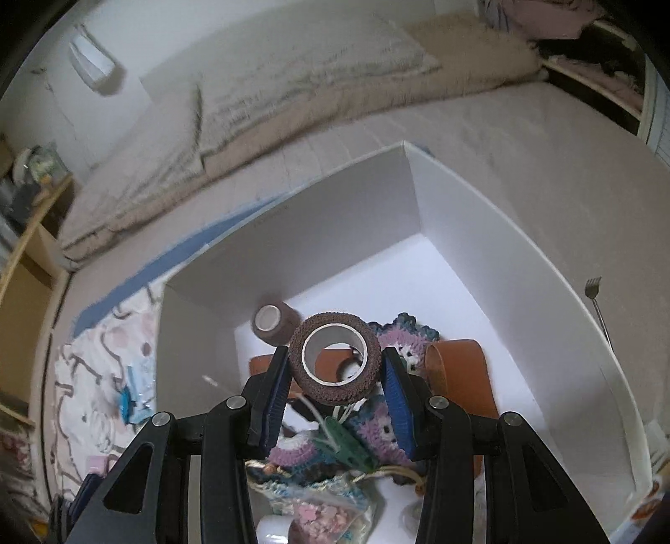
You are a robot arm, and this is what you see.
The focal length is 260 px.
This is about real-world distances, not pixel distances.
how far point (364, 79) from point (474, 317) They're about 0.615 meters apart.
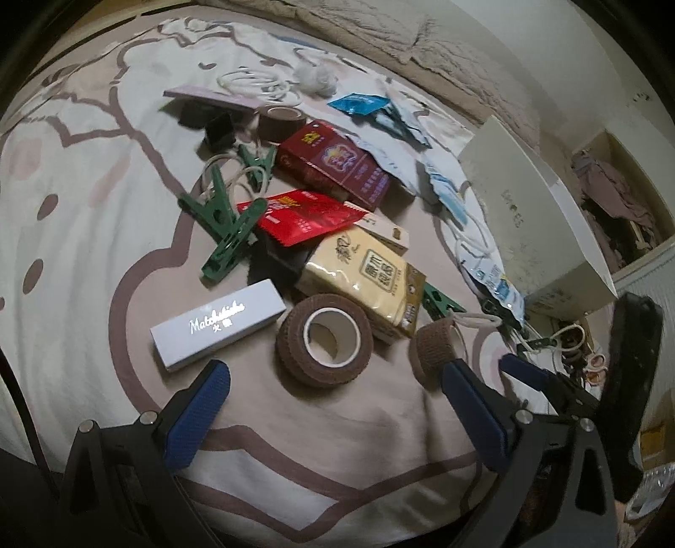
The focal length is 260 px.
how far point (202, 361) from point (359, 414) They're about 0.090 meters apart.
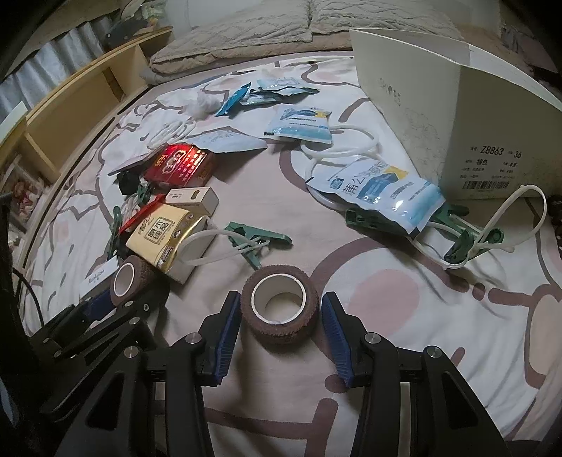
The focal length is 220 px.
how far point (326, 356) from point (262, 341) They're about 0.039 meters apart.
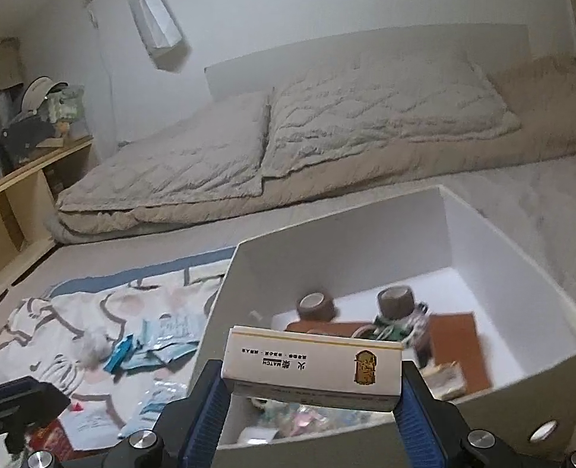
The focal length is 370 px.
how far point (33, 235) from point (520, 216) They're about 1.525 meters apart.
